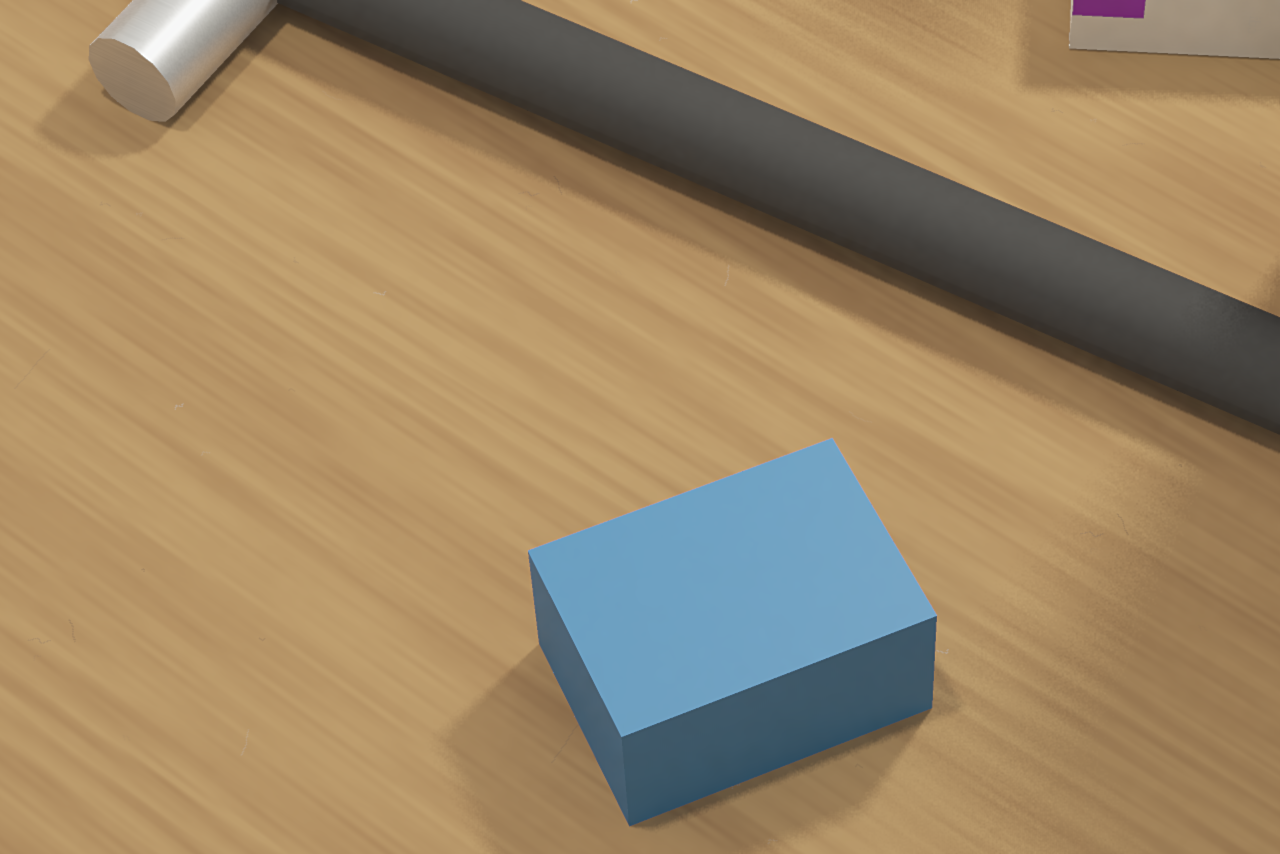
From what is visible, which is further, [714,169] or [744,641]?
[714,169]

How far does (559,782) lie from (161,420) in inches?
5.43

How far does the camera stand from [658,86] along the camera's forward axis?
0.796 m

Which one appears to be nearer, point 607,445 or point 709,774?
point 709,774

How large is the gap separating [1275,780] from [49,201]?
0.329 meters

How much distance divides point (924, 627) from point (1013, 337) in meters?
0.112

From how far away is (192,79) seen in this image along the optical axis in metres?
0.820

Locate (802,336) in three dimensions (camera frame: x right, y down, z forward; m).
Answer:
(0.038, -0.021, 0.780)

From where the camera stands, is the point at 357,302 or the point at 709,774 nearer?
the point at 709,774

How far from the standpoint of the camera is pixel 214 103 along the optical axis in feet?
2.734

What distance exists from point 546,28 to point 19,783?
0.227 m

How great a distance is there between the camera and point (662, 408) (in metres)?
0.768

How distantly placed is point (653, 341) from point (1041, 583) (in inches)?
4.41

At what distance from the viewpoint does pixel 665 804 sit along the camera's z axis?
2.295 feet

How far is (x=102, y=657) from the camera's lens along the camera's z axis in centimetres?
73.2

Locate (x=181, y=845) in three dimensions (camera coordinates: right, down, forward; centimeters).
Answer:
(-9.7, 8.9, 70.2)

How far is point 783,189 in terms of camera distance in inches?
30.81

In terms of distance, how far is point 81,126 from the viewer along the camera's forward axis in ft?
2.725

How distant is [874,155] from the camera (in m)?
0.780

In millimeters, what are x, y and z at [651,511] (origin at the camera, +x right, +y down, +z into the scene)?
(2, 18, 706)
